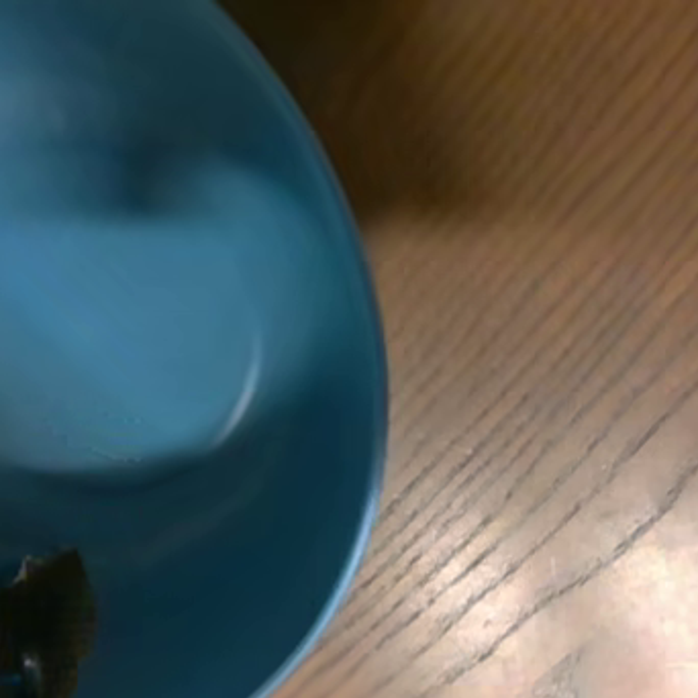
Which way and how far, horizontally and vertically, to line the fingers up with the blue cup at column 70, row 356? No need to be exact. left by 9 centimetres, up by 0 centimetres
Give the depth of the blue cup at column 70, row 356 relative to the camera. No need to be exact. about 17 centimetres
